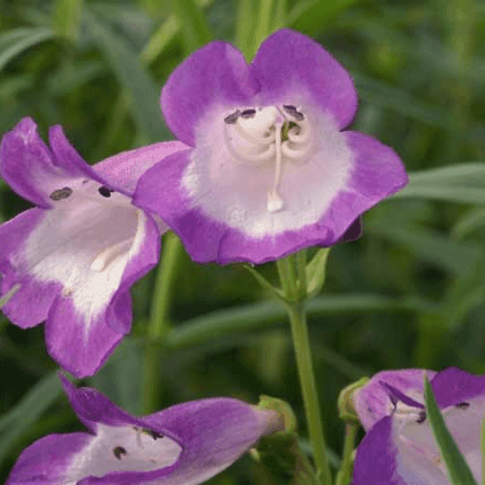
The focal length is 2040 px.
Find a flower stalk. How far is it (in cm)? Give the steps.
Pixel: (159, 320)
Opposite edges: (145, 411), (173, 233)
Apparent size = √((173 - 145)² + (411 - 233)²) = 180 px
Real size ≈ 2.9 cm
Distance from the camera = focal length · real size / apparent size = 2040 · 2.9 / 180 = 32.9 cm
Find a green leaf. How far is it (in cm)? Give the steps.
Pixel: (278, 315)
Opposite edges: (160, 342), (434, 306)
Apparent size = √((434 - 160)² + (342 - 306)²) = 276 px
Real size ≈ 4.7 cm
Distance from the camera = focal length · real size / apparent size = 2040 · 4.7 / 276 = 34.7 cm
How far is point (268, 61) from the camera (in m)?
0.246
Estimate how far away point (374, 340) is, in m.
0.402
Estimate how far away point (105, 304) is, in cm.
24.6
